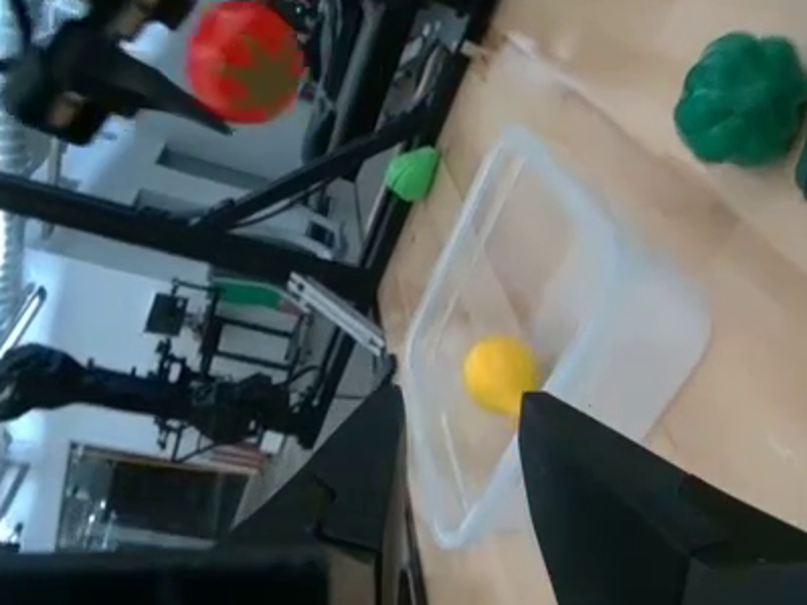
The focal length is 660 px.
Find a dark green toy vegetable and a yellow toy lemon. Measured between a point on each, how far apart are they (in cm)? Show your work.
Dark green toy vegetable: at (747, 88), depth ~ 23.7 cm
Yellow toy lemon: at (500, 369), depth ~ 37.3 cm
Offset across the image ~ 13.4 cm
Depth offset = 37.3 - 23.7 = 13.6 cm
Distance = sqrt(offset across the image**2 + depth offset**2) = sqrt(13.4**2 + 13.6**2) = 19.1 cm
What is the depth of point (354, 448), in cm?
8.1
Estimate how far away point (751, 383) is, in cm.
24.7
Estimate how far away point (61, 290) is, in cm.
456.8
